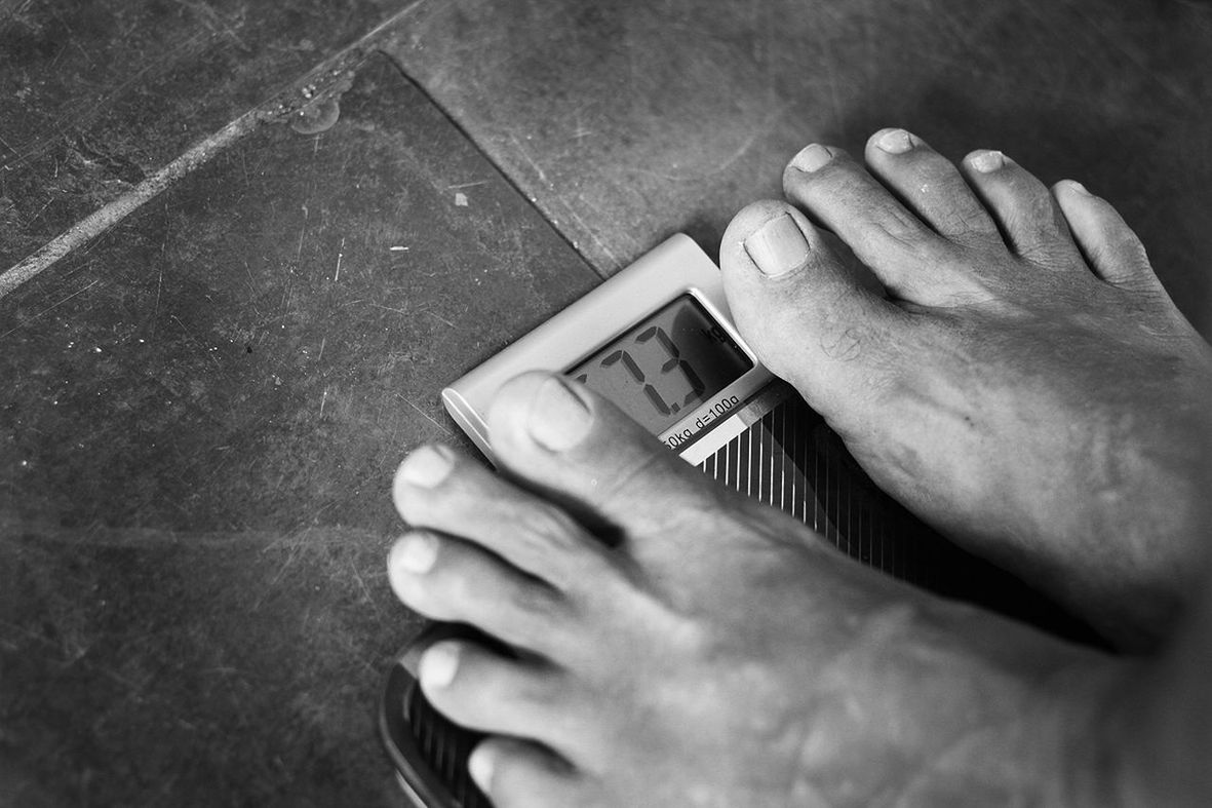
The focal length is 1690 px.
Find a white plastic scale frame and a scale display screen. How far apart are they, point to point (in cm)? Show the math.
White plastic scale frame: at (615, 321), depth ~ 54.7 cm
Scale display screen: at (665, 366), depth ~ 54.2 cm
Difference across the image ~ 2.2 cm
Depth difference = 54.7 - 54.2 = 0.5 cm
Distance = sqrt(difference across the image**2 + depth difference**2) = sqrt(2.2**2 + 0.5**2) = 2.3 cm
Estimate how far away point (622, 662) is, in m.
0.479
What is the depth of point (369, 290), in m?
0.547
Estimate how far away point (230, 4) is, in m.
0.577
